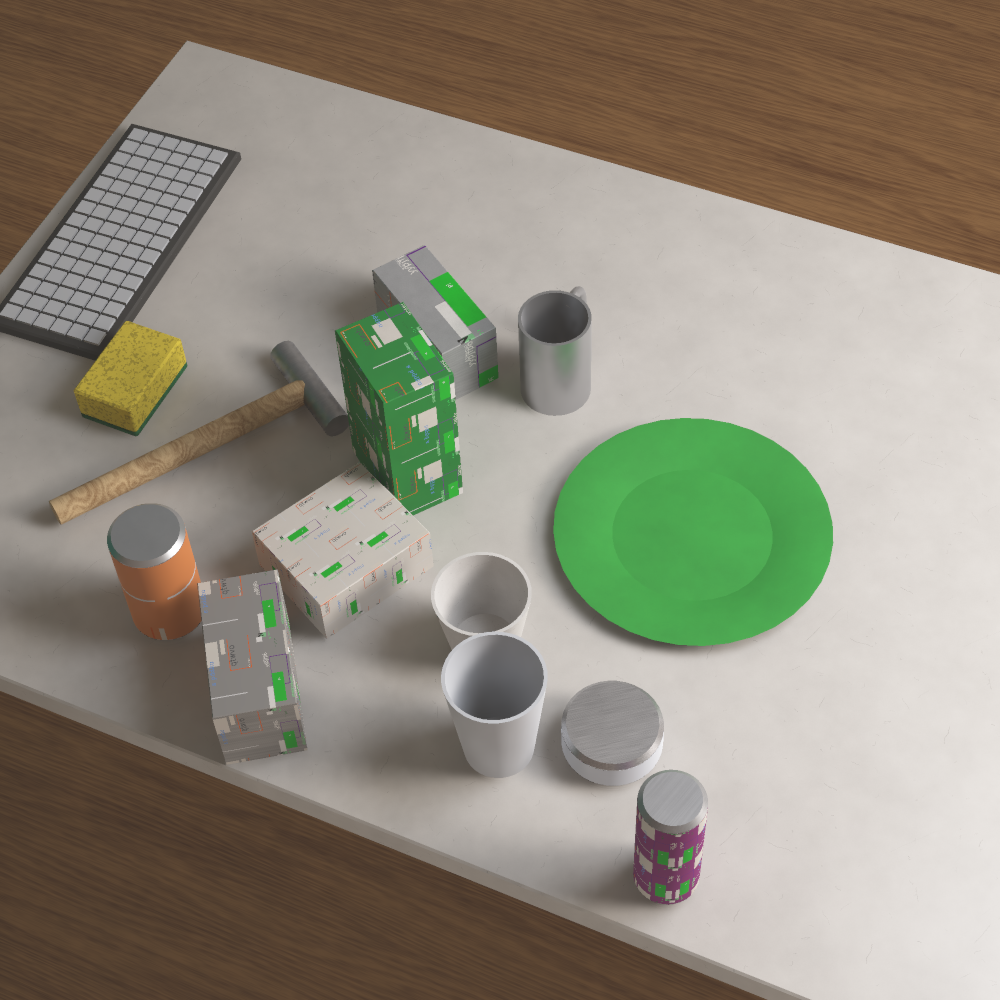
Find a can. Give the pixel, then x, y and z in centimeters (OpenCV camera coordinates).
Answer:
[669,836], at (12.6, 25.0, 143.3)

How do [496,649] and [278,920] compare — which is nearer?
[496,649]

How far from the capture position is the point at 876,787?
1589 millimetres

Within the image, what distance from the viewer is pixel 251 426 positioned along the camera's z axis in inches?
71.46

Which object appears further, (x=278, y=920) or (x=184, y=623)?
(x=278, y=920)

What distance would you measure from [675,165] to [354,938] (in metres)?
1.441

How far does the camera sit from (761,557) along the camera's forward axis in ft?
5.651

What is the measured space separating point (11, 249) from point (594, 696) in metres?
1.862

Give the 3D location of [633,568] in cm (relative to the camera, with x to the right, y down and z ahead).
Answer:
(11.9, 6.1, 172.0)

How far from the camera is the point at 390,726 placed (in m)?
1.638

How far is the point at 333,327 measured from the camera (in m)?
1.905

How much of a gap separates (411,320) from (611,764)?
42.1 centimetres

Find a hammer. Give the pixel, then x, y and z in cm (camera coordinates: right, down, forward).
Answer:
(214, 435), at (-26.6, -6.0, 180.1)

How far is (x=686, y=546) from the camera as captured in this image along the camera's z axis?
173.2 cm

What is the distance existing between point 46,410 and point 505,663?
563mm

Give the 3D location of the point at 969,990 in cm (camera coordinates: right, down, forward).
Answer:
(36.1, 37.7, 148.5)

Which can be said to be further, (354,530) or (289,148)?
(289,148)

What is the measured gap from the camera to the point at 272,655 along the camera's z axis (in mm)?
1589

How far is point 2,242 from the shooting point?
315.9cm
